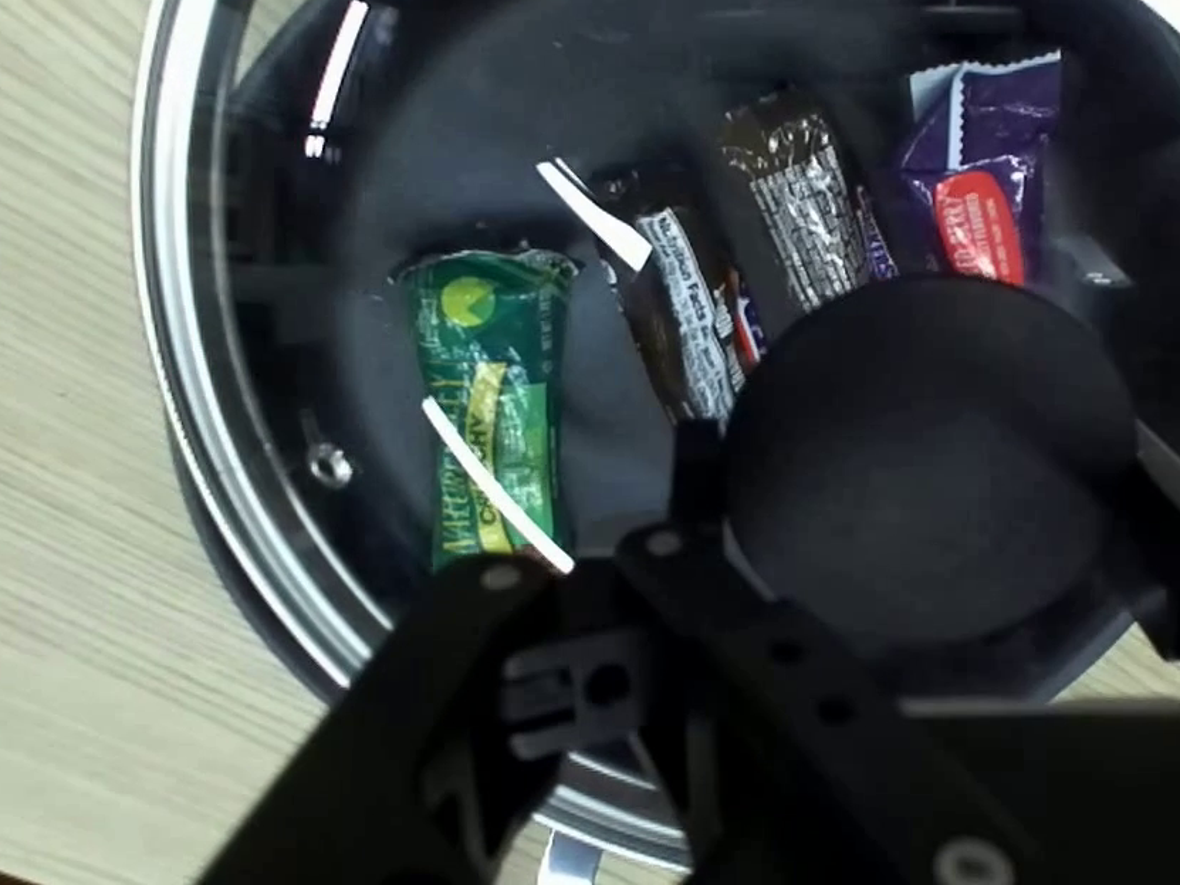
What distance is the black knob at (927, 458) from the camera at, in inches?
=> 5.7 inches
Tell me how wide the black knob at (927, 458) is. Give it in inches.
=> 2.2 inches
